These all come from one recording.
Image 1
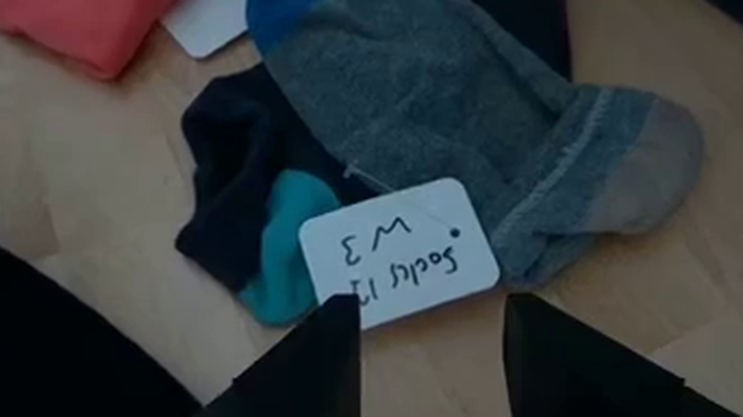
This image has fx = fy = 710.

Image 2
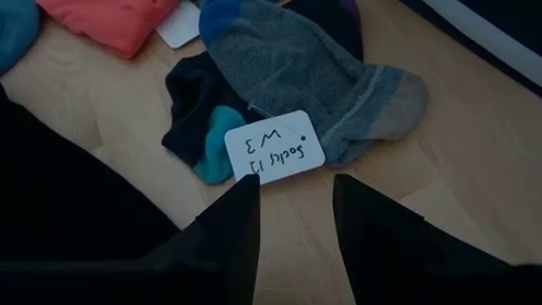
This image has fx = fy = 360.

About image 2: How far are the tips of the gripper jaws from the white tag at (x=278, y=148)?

3.7 inches from the fingertips.

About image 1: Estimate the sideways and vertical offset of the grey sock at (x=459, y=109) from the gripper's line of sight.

Slide 0.7 inches to the right and 0.1 inches up.

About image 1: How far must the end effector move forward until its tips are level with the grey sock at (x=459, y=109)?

4.8 inches forward.

